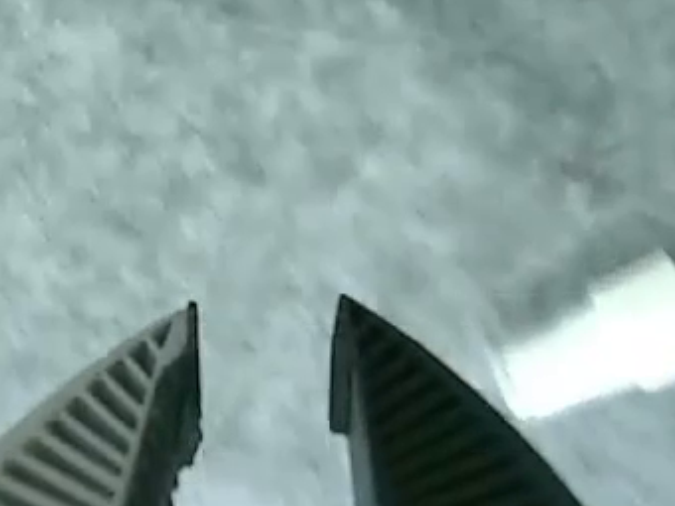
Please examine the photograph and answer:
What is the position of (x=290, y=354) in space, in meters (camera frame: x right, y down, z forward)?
(-0.009, 0.020, 0.182)

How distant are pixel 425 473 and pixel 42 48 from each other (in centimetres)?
9.2

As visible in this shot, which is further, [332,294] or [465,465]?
[332,294]

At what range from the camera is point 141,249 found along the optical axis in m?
0.17

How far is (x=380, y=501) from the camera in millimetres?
95

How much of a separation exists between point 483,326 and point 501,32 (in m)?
0.06

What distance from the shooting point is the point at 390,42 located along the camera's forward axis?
151 millimetres

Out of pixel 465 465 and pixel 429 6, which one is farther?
pixel 429 6

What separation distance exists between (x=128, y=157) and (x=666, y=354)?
0.386ft

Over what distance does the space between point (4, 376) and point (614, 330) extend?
12.3 cm

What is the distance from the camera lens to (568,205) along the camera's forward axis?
0.17 metres

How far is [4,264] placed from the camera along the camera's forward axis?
0.16m

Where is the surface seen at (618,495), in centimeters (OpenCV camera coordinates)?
(6.4, 5.5, 21.4)

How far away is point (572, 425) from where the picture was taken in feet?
0.66

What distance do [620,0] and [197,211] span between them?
0.265ft

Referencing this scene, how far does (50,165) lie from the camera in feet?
0.51

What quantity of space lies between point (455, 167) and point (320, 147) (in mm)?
25

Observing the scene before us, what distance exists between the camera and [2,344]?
0.565 ft

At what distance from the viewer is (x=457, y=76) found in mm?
156

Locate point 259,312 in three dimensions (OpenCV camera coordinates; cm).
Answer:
(-1.5, 1.2, 17.6)
